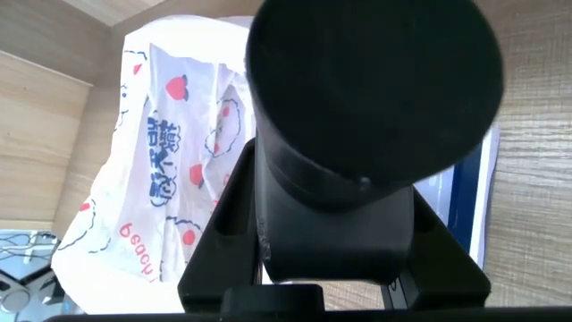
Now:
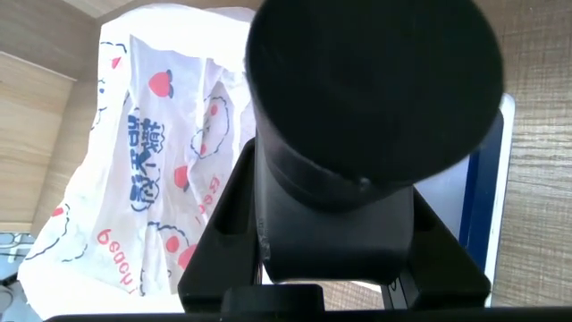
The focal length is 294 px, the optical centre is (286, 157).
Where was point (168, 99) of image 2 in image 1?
[183, 102]
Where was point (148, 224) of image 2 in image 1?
[166, 218]
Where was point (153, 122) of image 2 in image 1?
[170, 124]
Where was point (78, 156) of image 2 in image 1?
[100, 157]
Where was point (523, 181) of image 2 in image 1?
[510, 171]
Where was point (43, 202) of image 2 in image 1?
[63, 201]
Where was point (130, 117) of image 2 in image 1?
[149, 119]
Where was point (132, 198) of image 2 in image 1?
[152, 194]
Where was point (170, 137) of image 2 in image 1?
[185, 137]
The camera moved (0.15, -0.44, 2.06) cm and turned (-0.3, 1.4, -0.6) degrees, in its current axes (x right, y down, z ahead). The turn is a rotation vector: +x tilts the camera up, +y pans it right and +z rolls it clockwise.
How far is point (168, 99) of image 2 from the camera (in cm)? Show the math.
Same point in image 1: (183, 102)
Lens distortion: small
With the camera's turn undone = (183, 102) rotated by (0.3, -1.4, 0.6) degrees = (175, 99)
Parallax in x = 175 - 168 = 7 px, too small to triangulate
Estimated depth ≈ 32.6 cm
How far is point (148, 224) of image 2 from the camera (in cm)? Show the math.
Same point in image 1: (166, 218)
Lens distortion: small
With the camera's turn undone = (166, 218) rotated by (0.3, -1.4, 0.6) degrees = (157, 216)
Parallax in x = 157 - 148 = 9 px, too small to triangulate
Estimated depth ≈ 31.7 cm
